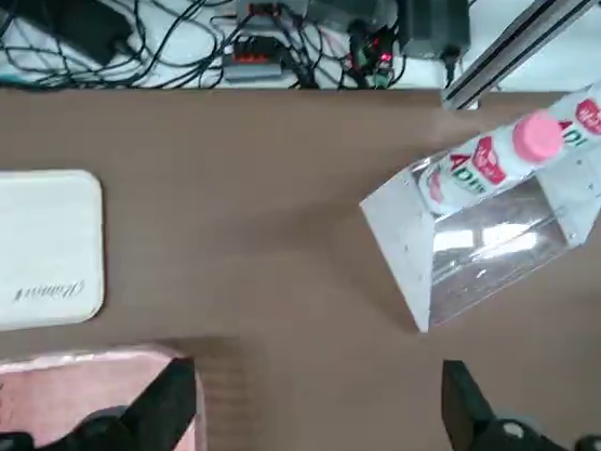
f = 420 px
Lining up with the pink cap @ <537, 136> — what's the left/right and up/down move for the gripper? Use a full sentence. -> Getting the TCP in line with the pink cap @ <537, 136> takes 6.6 inches right and 4.1 inches up.
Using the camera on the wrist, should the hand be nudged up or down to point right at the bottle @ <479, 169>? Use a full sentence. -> For the fingers to point right at the bottle @ <479, 169>, the wrist-cam view says move up.
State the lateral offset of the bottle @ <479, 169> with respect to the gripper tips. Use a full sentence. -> The side offset from the fingertips to the bottle @ <479, 169> works out to 5.3 inches right.
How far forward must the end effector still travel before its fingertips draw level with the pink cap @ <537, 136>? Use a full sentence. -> Moving straight along its axis, the tool tip reaches the level of the pink cap @ <537, 136> after 8.3 inches.
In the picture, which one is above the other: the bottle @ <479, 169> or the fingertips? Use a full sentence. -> The bottle @ <479, 169> appears above the fingertips in the picture.
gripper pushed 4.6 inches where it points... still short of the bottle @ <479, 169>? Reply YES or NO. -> YES
